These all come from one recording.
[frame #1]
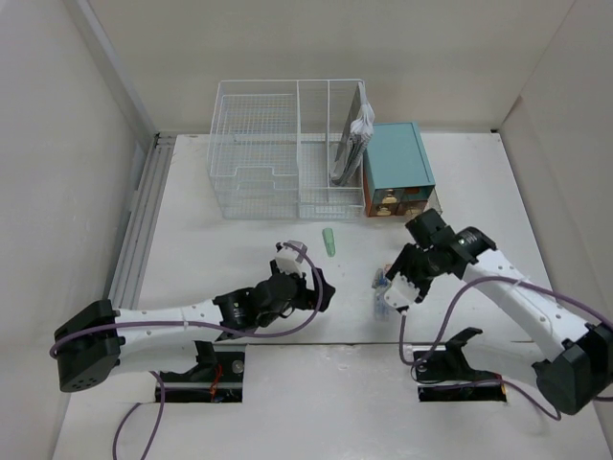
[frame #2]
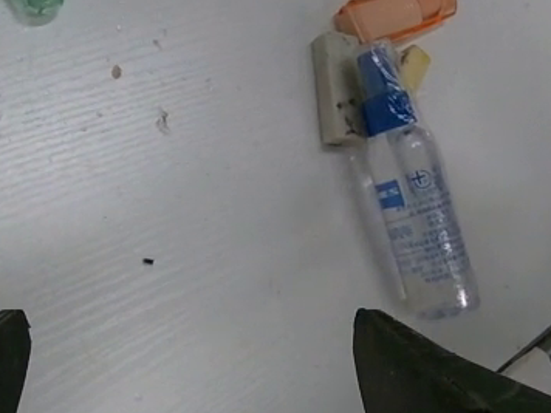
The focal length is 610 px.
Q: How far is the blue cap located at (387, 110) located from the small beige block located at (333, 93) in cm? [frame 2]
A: 3
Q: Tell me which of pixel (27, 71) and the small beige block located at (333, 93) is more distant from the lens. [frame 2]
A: small beige block located at (333, 93)
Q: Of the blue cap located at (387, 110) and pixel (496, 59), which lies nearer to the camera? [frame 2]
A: blue cap located at (387, 110)
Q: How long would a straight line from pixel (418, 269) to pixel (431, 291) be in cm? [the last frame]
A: 1
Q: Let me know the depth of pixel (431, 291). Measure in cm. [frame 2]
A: 29
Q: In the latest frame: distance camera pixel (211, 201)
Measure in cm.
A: 26
